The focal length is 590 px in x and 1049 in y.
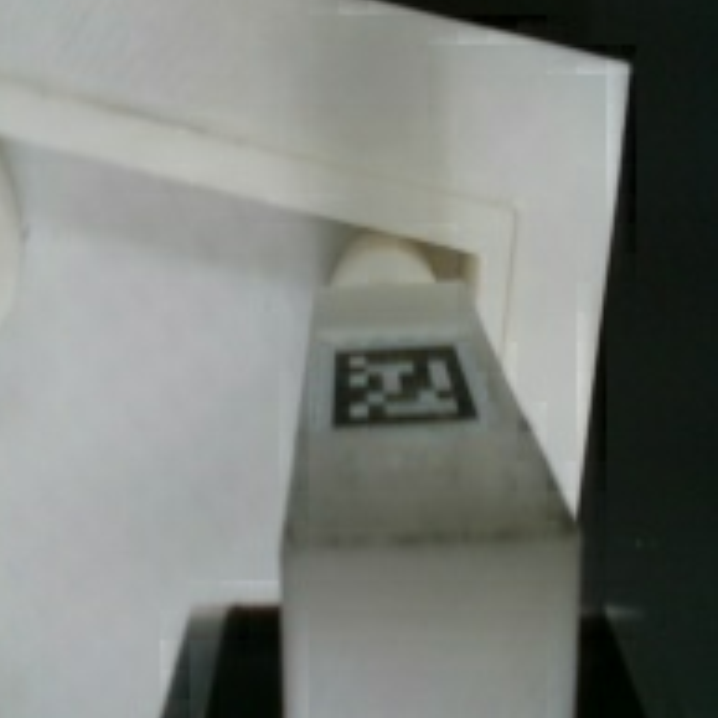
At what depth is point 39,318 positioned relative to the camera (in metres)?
0.163

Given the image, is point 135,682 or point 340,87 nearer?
point 340,87

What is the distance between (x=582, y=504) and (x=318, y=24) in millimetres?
104

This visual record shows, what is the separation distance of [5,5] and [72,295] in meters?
0.047

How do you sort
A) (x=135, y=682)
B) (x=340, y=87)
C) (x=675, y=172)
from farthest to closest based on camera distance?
(x=135, y=682)
(x=675, y=172)
(x=340, y=87)

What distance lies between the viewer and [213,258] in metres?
0.159

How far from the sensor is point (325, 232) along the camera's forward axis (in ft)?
0.514

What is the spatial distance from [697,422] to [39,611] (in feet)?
0.624

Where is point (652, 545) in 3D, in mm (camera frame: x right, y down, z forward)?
(84, 30, 167)

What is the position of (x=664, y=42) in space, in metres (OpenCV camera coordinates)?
(0.078, -0.046, 0.148)

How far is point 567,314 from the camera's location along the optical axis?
131 millimetres

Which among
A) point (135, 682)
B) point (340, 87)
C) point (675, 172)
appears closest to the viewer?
point (340, 87)

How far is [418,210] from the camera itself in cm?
12.9

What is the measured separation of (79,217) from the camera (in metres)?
0.158

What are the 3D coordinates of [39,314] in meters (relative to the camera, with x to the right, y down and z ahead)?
(-0.087, -0.007, 0.163)

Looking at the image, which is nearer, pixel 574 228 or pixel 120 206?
pixel 574 228

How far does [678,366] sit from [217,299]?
126 millimetres

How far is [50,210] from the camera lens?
158 mm

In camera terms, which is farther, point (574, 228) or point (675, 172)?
point (675, 172)

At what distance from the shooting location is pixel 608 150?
126 mm

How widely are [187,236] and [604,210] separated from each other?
10.4cm

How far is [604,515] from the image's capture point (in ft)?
0.544
